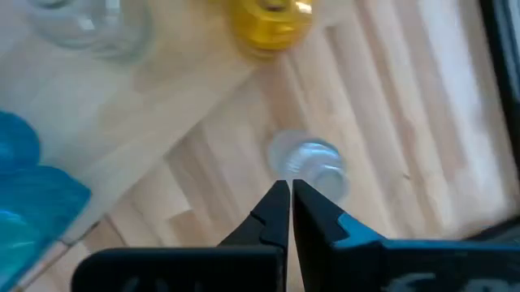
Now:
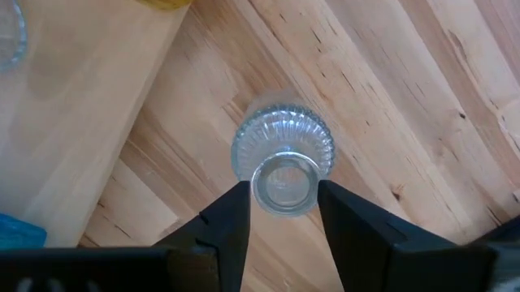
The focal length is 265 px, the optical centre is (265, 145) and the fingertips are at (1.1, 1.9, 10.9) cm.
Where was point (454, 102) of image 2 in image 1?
[404, 168]
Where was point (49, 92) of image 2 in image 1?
[145, 88]
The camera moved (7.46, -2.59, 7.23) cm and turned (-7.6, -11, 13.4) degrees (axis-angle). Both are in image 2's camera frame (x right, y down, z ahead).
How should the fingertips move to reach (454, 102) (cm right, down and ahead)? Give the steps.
Match in image 1: (404, 168)
Lens distortion: small
With the camera's turn undone = (404, 168) rotated by (7.6, 11, -13.4) degrees = (475, 90)
Shift in x = 475 - 454 = 21 px
Pixels from centre = 475 - 265 = 210 px
Depth = (focal length × move right - pixels from centre × move ahead) / shift = (265 × 7.46 - 210 × 7.23) / 21 = (1976.9 - 1518.3) / 21 = 458.6 / 21 = 21.8 cm
Right of the camera ≈ 15.7 cm
Down from the camera ≈ -3.6 cm
Offset = (right, down, depth) - fingertips = (15.7, -3.6, 21.8) - (1.1, 1.9, 10.9) = (14.6, -5.5, 10.9) cm
Between the fingers? no
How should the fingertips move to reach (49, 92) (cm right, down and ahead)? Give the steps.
Match in image 1: (145, 88)
Lens distortion: small
With the camera's turn undone = (145, 88) rotated by (7.6, 11, -13.4) degrees = (186, 78)
Shift in x = 186 - 49 = 137 px
Pixels from centre = 186 - 265 = -79 px
Depth = (focal length × move right - pixels from centre × move ahead) / shift = (265 × 7.46 - (-79) × 7.23) / 137 = (1976.9 - (-571.17)) / 137 = 2548.07 / 137 = 18.6 cm
Right of the camera ≈ -15.3 cm
Down from the camera ≈ -3.8 cm
Offset = (right, down, depth) - fingertips = (-15.3, -3.8, 18.6) - (1.1, 1.9, 10.9) = (-16.4, -5.7, 7.7) cm
Between the fingers? no
